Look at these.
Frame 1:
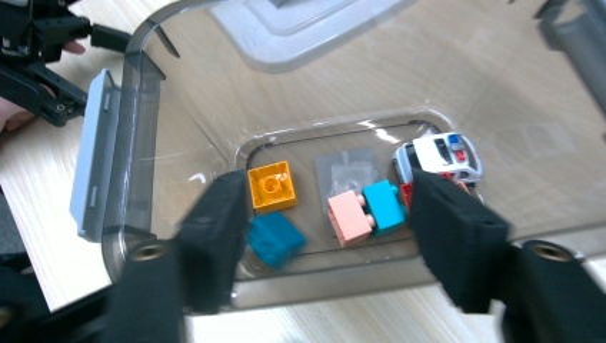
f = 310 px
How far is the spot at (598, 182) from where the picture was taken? about 15.4 cm
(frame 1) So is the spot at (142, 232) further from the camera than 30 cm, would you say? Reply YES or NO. NO
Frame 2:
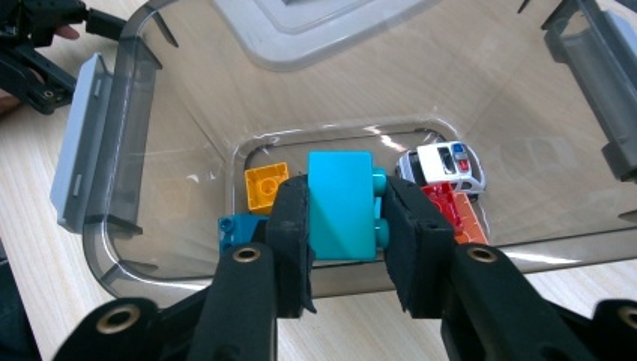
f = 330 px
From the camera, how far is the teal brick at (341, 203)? about 9.8 cm
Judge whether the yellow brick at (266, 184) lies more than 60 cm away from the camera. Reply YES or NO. NO
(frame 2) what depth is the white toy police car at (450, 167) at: about 22.2 cm
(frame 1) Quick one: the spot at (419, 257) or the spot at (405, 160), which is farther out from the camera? the spot at (405, 160)
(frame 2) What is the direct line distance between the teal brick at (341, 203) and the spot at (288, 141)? about 19.3 cm
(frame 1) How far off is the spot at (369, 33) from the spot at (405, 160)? about 16.0 cm
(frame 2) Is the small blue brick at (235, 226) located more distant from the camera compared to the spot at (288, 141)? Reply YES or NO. NO
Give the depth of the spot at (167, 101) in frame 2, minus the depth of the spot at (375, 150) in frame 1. -8.1 cm
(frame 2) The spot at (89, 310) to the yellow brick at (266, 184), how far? about 15.7 cm
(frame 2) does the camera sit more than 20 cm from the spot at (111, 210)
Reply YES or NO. NO
